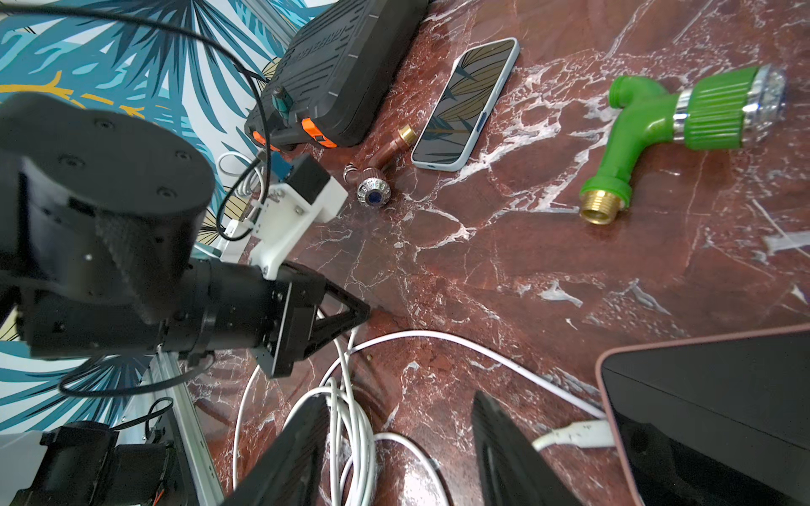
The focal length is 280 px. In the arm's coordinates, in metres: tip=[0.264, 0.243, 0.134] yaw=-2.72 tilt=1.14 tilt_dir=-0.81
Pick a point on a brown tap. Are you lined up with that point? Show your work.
Brown tap: at (369, 181)
Where the gripper would land if it went straight down: (512, 427)
Error right in the image: about -0.100 m
Error up in the image: about 0.220 m
Image right, in the arm's axes = (cos(yaw), sin(yaw)) = (cos(-2.72), sin(-2.72)) = (-0.912, -0.409)
Image up, in the arm's axes = (-sin(yaw), cos(yaw)) = (0.409, -0.912)
Move = error right * image right + error up * image up = -0.100 * (-0.912, -0.409) + 0.220 * (0.409, -0.912) = (0.181, -0.160) m
New position = tip + move = (0.264, 0.243) + (0.181, -0.160) = (0.445, 0.083) m
Distance to move = sqrt(0.181^2 + (-0.160)^2) = 0.242 m
Lined up (within 0.02 m)? 0.242 >= 0.02, so no
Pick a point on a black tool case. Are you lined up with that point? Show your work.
Black tool case: at (336, 69)
Where the gripper would land if it went straight down: (512, 427)
Error right in the image: about -0.135 m
Error up in the image: about 0.403 m
Image right, in the arm's axes = (cos(yaw), sin(yaw)) = (cos(-2.72), sin(-2.72)) = (-0.912, -0.409)
Image up, in the arm's axes = (-sin(yaw), cos(yaw)) = (0.409, -0.912)
Move = error right * image right + error up * image up = -0.135 * (-0.912, -0.409) + 0.403 * (0.409, -0.912) = (0.288, -0.312) m
New position = tip + move = (0.264, 0.243) + (0.288, -0.312) = (0.552, -0.069) m
Distance to move = sqrt(0.288^2 + (-0.312)^2) = 0.425 m
Lined up (within 0.02 m)? 0.425 >= 0.02, so no
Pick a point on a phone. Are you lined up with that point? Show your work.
Phone: at (482, 67)
Where the gripper would land if it went straight down: (512, 427)
Error right in the image: about 0.039 m, after correcting for the viewing angle (in raw pixels, the point is left of the landing spot)
Error up in the image: about 0.319 m
Image right, in the arm's axes = (cos(yaw), sin(yaw)) = (cos(-2.72), sin(-2.72)) = (-0.912, -0.409)
Image up, in the arm's axes = (-sin(yaw), cos(yaw)) = (0.409, -0.912)
Move = error right * image right + error up * image up = 0.039 * (-0.912, -0.409) + 0.319 * (0.409, -0.912) = (0.095, -0.307) m
New position = tip + move = (0.264, 0.243) + (0.095, -0.307) = (0.359, -0.064) m
Distance to move = sqrt(0.095^2 + (-0.307)^2) = 0.321 m
Lined up (within 0.02 m)? 0.321 >= 0.02, so no
